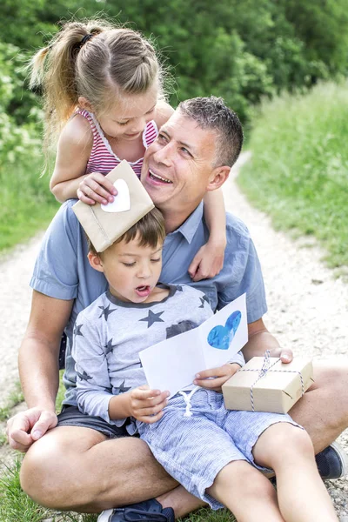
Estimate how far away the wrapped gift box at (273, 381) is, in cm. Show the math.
Endpoints: (224, 383), (310, 386)
Physical size ~ 29.5 cm
Apparent size = sqrt((310 - 224)**2 + (386 - 383)**2) = 86 px
Focal length ~ 680 px
Depth = focal length * physical size / apparent size = 680 * 29.5 / 86 = 233.3 cm
